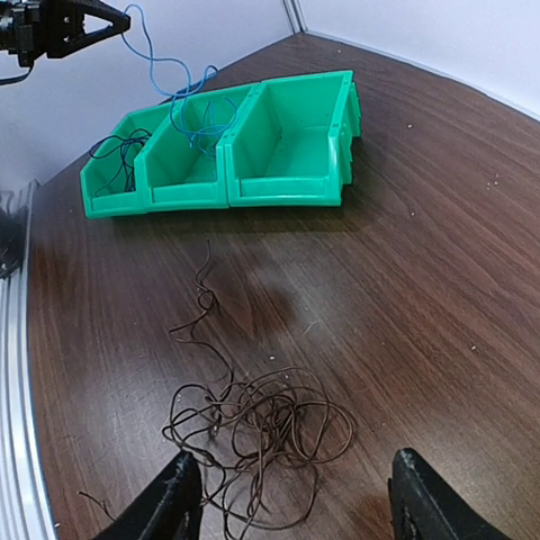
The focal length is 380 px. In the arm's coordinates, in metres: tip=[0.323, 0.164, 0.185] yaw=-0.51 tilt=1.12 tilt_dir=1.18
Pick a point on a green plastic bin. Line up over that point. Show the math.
Green plastic bin: pixel (288, 154)
Where the gripper would land: (361, 505)
Error right in the picture ≈ -0.044 m
Error up in the picture ≈ 0.391 m
Picture right, in the arm's axes = (cos(yaw), sin(yaw)) = (cos(-0.51), sin(-0.51)) = (0.873, -0.488)
Picture up, in the arm's axes = (-sin(yaw), cos(yaw)) = (0.488, 0.873)
Move = error right * picture right + error up * picture up = -0.044 * (0.873, -0.488) + 0.391 * (0.488, 0.873) = (0.152, 0.363) m
Target = tip + move = (0.323, 0.164) + (0.152, 0.363) = (0.475, 0.527) m
Length of the move = sqrt(0.152^2 + 0.363^2) = 0.394 m
Lined up before the move (within 0.02 m)? 0.394 >= 0.02, so no
